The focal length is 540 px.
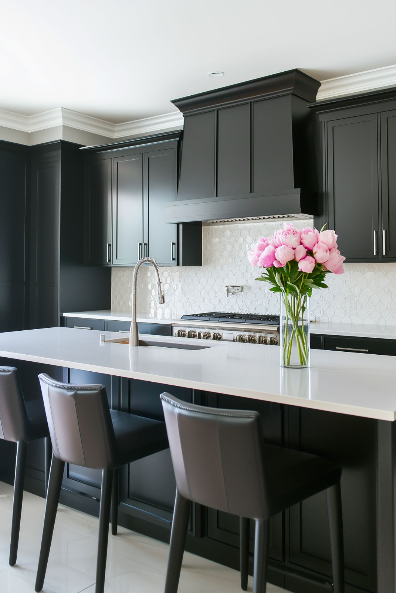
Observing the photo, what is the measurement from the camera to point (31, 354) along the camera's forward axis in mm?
2397

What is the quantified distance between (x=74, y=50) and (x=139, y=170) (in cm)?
140

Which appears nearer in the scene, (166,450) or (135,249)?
(166,450)

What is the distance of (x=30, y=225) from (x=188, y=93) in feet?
6.56

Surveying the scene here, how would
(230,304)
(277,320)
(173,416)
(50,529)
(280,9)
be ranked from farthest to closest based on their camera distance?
(230,304) → (277,320) → (280,9) → (50,529) → (173,416)

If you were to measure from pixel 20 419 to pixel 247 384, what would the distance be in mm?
1130

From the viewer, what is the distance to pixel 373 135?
366cm

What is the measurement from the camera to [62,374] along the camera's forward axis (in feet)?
9.77

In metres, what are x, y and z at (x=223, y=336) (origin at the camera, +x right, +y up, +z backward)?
(0.19, -0.30, -4.01)

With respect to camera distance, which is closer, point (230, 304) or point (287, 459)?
point (287, 459)

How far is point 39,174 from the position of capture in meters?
5.15

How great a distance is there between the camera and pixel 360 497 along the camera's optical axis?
1.93 metres

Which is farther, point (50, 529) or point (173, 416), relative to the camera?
point (50, 529)

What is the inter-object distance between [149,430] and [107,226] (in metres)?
3.19

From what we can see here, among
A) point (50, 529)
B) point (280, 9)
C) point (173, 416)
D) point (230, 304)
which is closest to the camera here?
point (173, 416)

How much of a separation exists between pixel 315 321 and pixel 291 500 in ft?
8.38

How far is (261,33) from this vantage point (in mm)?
3296

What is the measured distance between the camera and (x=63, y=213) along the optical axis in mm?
5027

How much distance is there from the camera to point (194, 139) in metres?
4.42

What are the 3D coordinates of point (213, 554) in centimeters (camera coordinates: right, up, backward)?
(7, -117, -240)

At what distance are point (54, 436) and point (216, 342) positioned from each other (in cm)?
115

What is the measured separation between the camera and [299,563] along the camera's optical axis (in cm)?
210

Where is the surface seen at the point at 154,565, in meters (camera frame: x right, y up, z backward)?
(-0.20, -1.23, -2.43)
